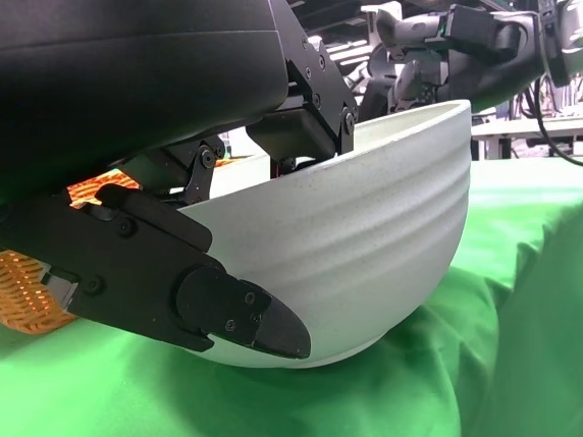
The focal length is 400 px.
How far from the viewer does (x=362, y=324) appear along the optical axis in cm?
17.1

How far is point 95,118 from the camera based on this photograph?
6.8 cm

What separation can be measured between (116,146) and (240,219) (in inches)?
2.50

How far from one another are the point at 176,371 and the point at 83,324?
112 mm

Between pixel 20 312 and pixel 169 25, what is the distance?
0.269 meters

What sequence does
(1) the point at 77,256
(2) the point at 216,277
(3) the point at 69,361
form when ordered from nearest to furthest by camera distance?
(1) the point at 77,256 → (2) the point at 216,277 → (3) the point at 69,361

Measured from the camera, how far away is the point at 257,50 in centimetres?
9.0

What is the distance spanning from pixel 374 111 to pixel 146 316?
213.8 cm

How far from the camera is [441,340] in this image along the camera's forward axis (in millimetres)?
202

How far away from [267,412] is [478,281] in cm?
17.2

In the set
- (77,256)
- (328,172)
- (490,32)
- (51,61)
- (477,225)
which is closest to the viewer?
(51,61)

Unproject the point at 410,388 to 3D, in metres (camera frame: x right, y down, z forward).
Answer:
(0.052, 0.075, 0.175)

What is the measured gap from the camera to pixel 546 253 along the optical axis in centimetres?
34.7

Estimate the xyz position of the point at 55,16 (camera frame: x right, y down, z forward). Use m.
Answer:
(-0.038, -0.032, 0.063)

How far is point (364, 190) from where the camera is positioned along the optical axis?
13.8cm

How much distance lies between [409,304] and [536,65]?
27.5 centimetres

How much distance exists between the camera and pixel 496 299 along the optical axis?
0.256 meters

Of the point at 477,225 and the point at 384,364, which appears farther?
the point at 477,225

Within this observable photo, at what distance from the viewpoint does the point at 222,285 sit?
0.111 m

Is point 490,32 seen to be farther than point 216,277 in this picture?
Yes

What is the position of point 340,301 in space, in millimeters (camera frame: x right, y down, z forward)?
(19, 32, 157)

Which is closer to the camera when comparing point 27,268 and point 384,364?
point 384,364

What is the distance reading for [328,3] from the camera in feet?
18.725
